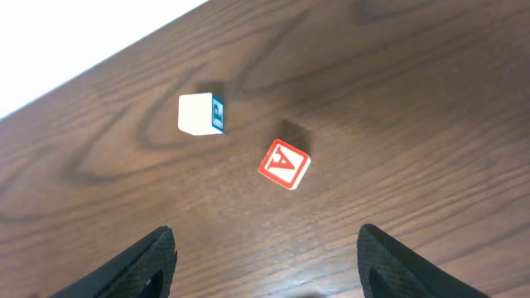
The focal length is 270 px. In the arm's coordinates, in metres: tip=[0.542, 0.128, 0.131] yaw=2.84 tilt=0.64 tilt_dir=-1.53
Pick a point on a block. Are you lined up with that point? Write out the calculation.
Block: at (201, 107)
Where the gripper would land if lowered vertically: (302, 216)
Error right in the picture ≈ -0.080 m
Error up in the picture ≈ 0.090 m
Picture right, in the arm's axes = (cos(yaw), sin(yaw)) = (cos(2.84), sin(2.84)) = (-0.955, 0.297)
Picture up, in the arm's axes = (-sin(yaw), cos(yaw)) = (-0.297, -0.955)
Move = error right × picture right + error up × picture up = -0.080 × (-0.955, 0.297) + 0.090 × (-0.297, -0.955) = (0.050, -0.110) m
Target = tip + move = (0.542, 0.128) + (0.050, -0.110) = (0.592, 0.018) m
Distance to move = √(0.050² + (-0.110)²) = 0.121 m
Lined up (within 0.02 m)? 0.121 ≥ 0.02, so no
